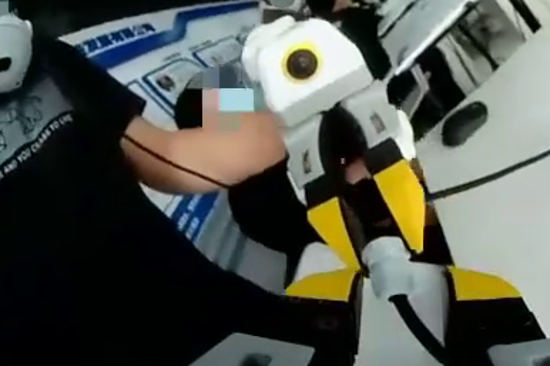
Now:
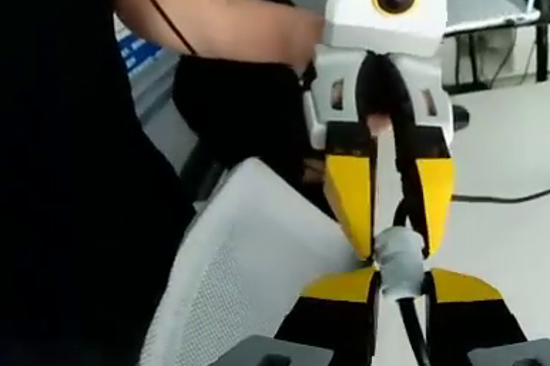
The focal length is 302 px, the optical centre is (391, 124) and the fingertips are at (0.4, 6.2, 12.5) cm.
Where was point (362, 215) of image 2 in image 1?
[343, 244]
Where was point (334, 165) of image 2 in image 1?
[312, 216]
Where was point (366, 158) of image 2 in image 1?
[335, 198]
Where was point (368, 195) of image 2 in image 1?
[343, 226]
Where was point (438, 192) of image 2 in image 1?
[400, 193]
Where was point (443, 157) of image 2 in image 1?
[397, 161]
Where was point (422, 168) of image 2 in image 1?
[379, 181]
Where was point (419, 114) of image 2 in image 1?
[371, 137]
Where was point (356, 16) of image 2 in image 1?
[283, 99]
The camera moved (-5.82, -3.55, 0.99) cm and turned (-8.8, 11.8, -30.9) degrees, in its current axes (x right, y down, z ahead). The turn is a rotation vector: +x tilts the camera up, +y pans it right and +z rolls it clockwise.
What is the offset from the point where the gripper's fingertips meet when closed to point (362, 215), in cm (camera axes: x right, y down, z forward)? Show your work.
Match in image 1: (343, 244)
Lens distortion: small
Corrected for the turn = (343, 244) rotated by (8.8, -11.8, 30.9) degrees = (236, 143)
Parallax in x = 236 - 362 = -126 px
Pixels from centre = 236 - 391 = -155 px
Depth = (focal length · move right - pixels from centre · move ahead) / parallax = (302 · (-5.82) - (-155) · 0.99) / (-126) = (-1757.64 - (-153.45)) / (-126) = -1604.19 / (-126) = 12.7 cm
Right of the camera ≈ -1.3 cm
Down from the camera ≈ 4.0 cm
Offset = (right, down, depth) - fingertips = (-1.3, 4.0, 12.7) - (0.4, 6.2, 12.5) = (-1.7, -2.2, 0.2) cm
Is that point where the fingertips would close? no
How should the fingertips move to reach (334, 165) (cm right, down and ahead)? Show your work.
Match in image 1: (312, 216)
Lens distortion: small
Corrected for the turn = (312, 216) rotated by (8.8, -11.8, 30.9) degrees = (219, 102)
Parallax in x = 219 - 334 = -115 px
Pixels from centre = 219 - 391 = -172 px
Depth = (focal length · move right - pixels from centre · move ahead) / parallax = (302 · (-5.82) - (-172) · 0.99) / (-115) = (-1757.64 - (-170.28)) / (-115) = -1587.36 / (-115) = 13.8 cm
Right of the camera = (x - centre x) · depth / focal length = (334 - 391) · 13.8 / 302 = -2.6 cm
Down from the camera = (y - centre y) · depth / focal length = (165 - 124) · 13.8 / 302 = 1.9 cm
Offset = (right, down, depth) - fingertips = (-2.6, 1.9, 13.8) - (0.4, 6.2, 12.5) = (-3.0, -4.3, 1.3) cm
Is that point where the fingertips would close? no
